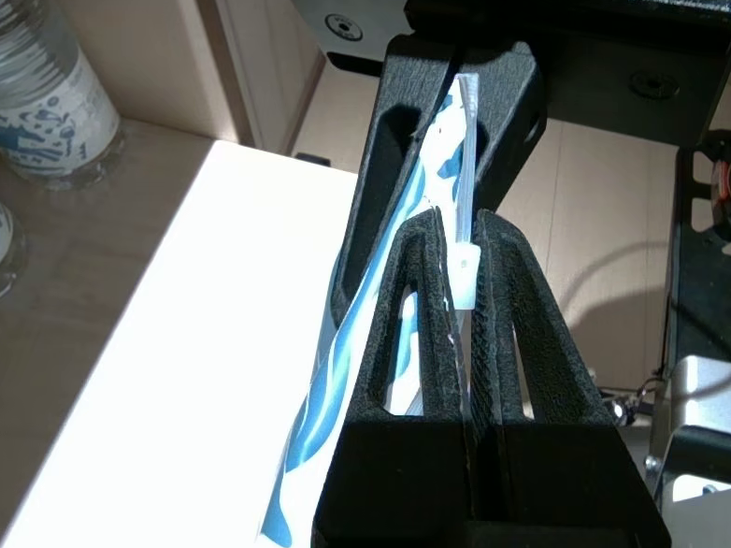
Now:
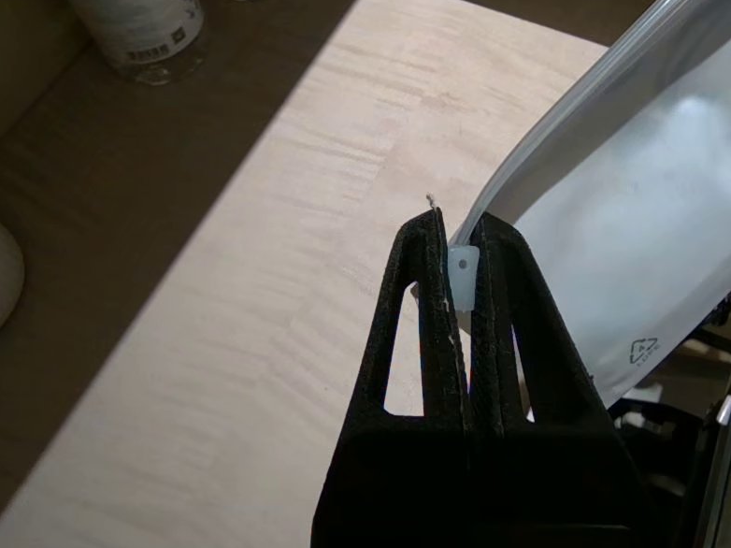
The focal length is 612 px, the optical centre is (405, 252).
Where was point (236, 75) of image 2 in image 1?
[63, 286]
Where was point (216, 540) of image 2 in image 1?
out of view
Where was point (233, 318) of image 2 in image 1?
out of view
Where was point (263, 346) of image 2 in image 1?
out of view
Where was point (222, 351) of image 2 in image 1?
out of view
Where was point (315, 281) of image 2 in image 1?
[173, 547]
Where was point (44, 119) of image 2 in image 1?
out of view
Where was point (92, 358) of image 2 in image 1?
out of view
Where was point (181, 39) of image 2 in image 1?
out of view
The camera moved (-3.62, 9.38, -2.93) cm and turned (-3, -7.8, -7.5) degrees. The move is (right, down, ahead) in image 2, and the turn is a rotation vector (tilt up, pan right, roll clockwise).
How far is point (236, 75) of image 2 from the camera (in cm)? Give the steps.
Same point in image 1: (63, 286)
Lens distortion: small
Corrected for the turn = (63, 286) rotated by (3, 7.8, 7.5) degrees = (166, 216)
Parallax in y = 216 - 75 = 141 px
Pixels from centre = 216 - 252 = -36 px
Depth = (focal length * move down - pixels from centre * move ahead) / parallax = (612 * 9.38 - (-36) * (-2.93)) / 141 = (5740.56 - 105.48) / 141 = 5635.08 / 141 = 40.0 cm
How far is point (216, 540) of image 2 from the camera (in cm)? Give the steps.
Same point in image 1: out of view, so can't triangulate
Depth by eye ~ 27.8 cm
